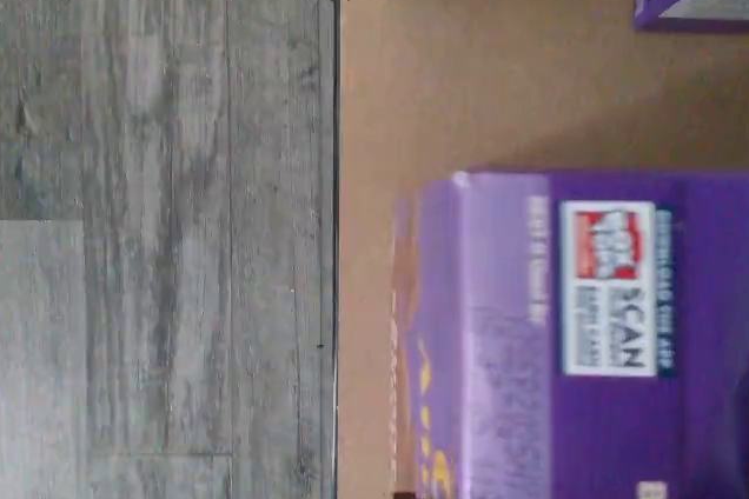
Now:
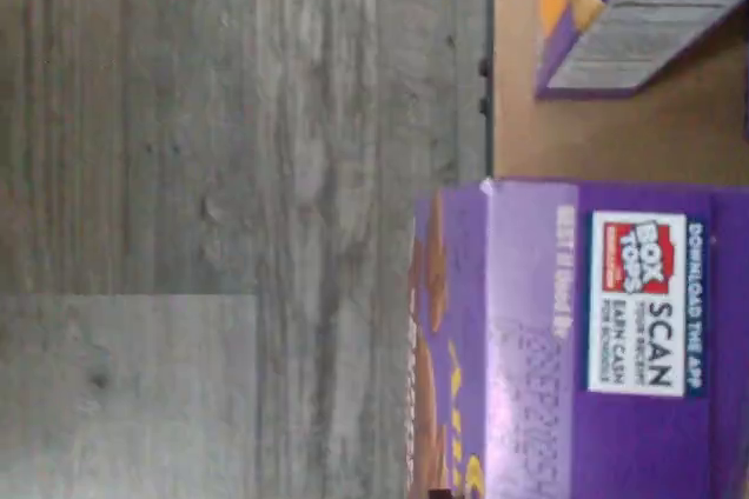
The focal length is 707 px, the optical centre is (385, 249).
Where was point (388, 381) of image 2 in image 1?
[239, 319]
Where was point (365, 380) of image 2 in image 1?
[213, 317]
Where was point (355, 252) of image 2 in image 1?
[200, 171]
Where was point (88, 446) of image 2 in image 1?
out of view
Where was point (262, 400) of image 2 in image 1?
[93, 340]
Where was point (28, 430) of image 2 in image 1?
out of view
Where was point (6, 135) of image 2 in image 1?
out of view
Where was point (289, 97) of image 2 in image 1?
out of view
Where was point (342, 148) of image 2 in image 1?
[183, 47]
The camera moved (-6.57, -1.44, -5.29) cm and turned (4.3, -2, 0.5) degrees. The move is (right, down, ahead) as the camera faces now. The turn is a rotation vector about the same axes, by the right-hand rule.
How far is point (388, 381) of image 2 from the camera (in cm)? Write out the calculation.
In image 1: (239, 319)
Lens distortion: small
With the camera's turn undone = (239, 319) rotated by (-4.3, 2, -0.5) degrees = (264, 374)
Disparity in x = 264 - 388 = -124 px
Pixels from centre = 264 - 385 = -121 px
Depth = (focal length × move right - pixels from centre × move ahead) / disparity = (707 × (-6.57) - (-121) × (-5.29)) / (-124) = (-4644.99 - 640.09) / (-124) = -5285.08 / (-124) = 42.6 cm
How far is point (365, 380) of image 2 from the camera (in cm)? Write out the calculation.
In image 1: (213, 317)
Lens distortion: small
With the camera's turn undone = (213, 317) rotated by (-4.3, 2, -0.5) degrees = (238, 372)
Disparity in x = 238 - 365 = -127 px
Pixels from centre = 238 - 385 = -147 px
Depth = (focal length × move right - pixels from centre × move ahead) / disparity = (707 × (-6.57) - (-147) × (-5.29)) / (-127) = (-4644.99 - 777.63) / (-127) = -5422.62 / (-127) = 42.7 cm
